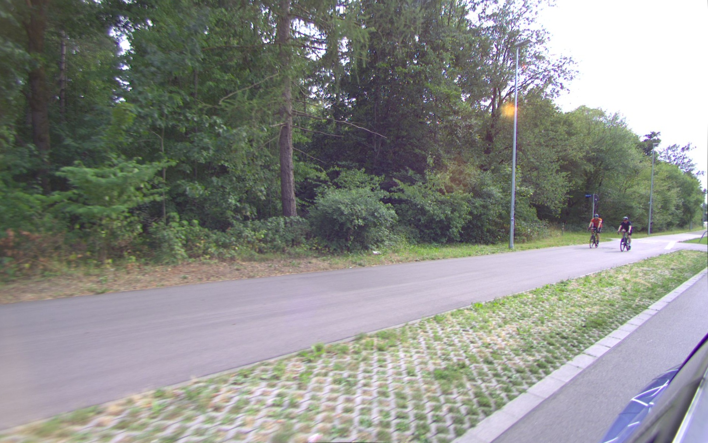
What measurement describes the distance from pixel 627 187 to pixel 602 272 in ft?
100

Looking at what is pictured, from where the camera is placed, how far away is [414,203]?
627 inches

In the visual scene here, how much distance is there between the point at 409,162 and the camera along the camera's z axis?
62.2 feet

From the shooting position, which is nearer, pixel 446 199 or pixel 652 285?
pixel 652 285

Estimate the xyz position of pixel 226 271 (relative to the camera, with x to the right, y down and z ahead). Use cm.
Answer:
(-264, 113, 790)

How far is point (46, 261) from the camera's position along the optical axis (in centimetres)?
679

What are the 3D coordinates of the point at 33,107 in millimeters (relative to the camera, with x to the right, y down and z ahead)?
(-10622, -3540, 12321)

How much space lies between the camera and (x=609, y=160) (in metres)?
34.9

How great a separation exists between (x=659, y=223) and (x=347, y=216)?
1843 inches

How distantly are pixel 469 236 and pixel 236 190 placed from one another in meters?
10.8

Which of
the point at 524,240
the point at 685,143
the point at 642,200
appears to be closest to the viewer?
the point at 524,240

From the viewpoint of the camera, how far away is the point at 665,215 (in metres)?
39.4

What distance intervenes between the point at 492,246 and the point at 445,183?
10.9ft

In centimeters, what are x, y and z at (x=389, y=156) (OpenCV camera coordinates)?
(245, -353, 2205)

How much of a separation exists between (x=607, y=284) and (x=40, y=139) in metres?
17.4

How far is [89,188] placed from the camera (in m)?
6.91

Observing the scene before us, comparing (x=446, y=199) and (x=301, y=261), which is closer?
(x=301, y=261)

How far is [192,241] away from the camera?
30.1ft

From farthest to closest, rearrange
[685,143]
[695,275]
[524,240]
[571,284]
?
[685,143]
[524,240]
[695,275]
[571,284]

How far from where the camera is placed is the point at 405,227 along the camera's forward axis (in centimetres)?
1472

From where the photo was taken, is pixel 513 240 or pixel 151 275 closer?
pixel 151 275

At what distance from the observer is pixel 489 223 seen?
16.2m

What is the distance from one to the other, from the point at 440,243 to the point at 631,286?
695cm
